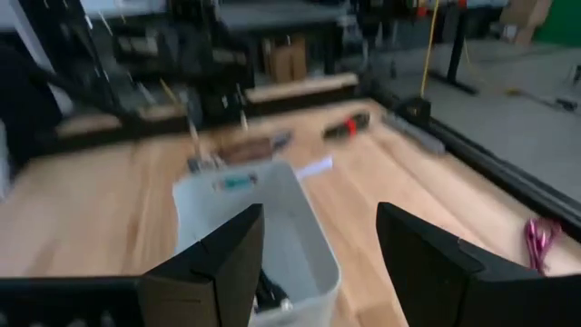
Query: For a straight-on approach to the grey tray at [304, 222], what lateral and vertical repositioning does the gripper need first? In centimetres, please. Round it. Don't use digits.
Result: left zero centimetres, then down twelve centimetres
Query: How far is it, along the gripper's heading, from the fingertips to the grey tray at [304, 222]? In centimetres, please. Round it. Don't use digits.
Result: nineteen centimetres
